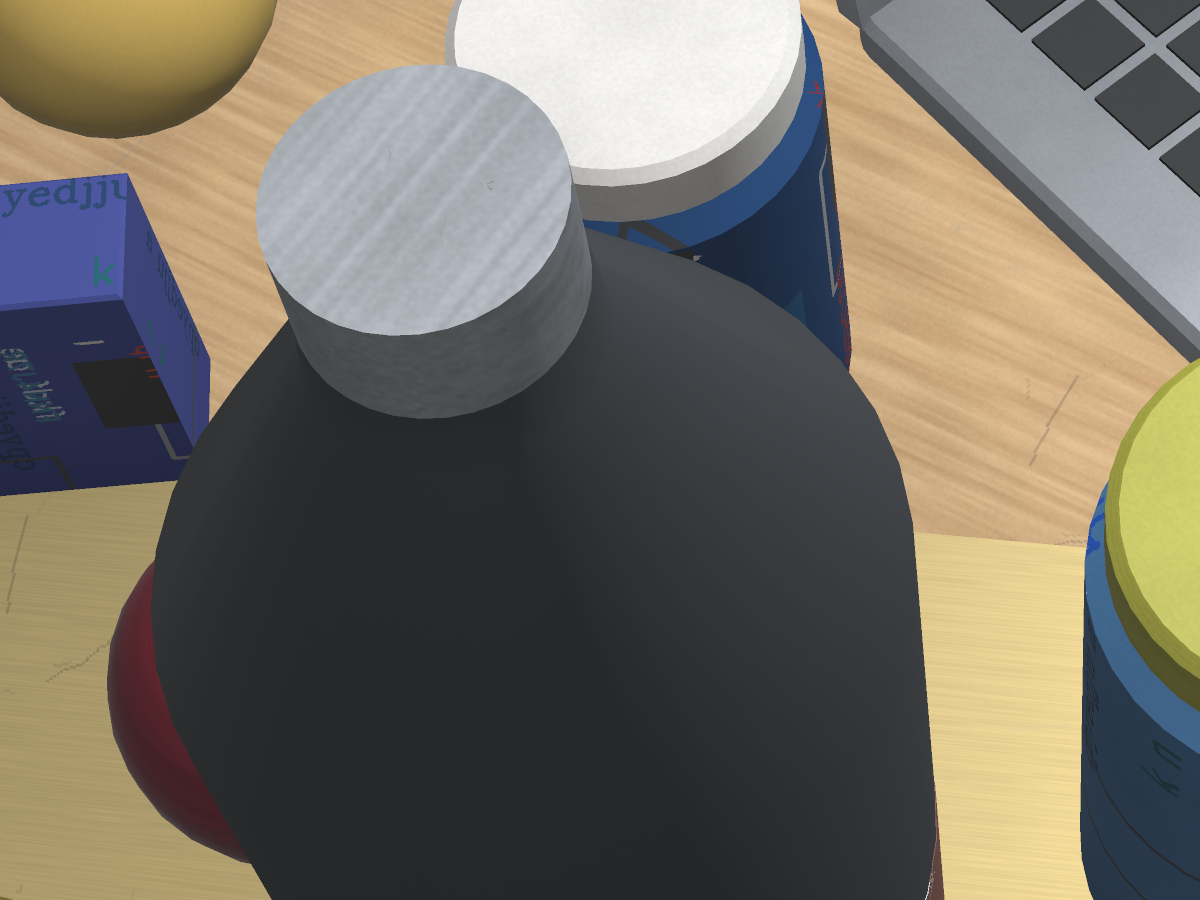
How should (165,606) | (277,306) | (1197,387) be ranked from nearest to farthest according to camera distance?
(165,606)
(1197,387)
(277,306)

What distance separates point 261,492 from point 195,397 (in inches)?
12.25

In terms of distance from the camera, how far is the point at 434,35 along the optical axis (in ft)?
2.321

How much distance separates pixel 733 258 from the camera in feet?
1.869

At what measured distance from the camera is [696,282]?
0.366 meters

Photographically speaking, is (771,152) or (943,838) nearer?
(771,152)

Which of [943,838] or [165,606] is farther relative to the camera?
[943,838]

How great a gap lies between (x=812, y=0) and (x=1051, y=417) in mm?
111

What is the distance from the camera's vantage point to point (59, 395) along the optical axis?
0.629 metres

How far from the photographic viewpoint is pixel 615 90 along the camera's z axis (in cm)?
55.3

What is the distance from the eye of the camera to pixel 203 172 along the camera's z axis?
69.8 cm

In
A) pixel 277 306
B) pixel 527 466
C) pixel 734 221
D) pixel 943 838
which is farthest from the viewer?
pixel 277 306

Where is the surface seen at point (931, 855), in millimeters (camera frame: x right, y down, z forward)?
(43, 53, 438)

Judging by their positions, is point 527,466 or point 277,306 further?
point 277,306

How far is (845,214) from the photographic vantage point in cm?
67.4

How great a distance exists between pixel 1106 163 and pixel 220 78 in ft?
0.584

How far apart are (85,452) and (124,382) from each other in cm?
2.9

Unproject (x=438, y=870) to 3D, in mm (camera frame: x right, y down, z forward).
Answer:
(-17, 45, 358)

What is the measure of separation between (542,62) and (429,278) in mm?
254

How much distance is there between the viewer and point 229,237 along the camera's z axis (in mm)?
689

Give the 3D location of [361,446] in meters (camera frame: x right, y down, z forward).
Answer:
(-0.023, 0.000, 0.329)

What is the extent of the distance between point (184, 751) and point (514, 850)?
228 millimetres

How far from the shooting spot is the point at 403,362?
31.0 centimetres
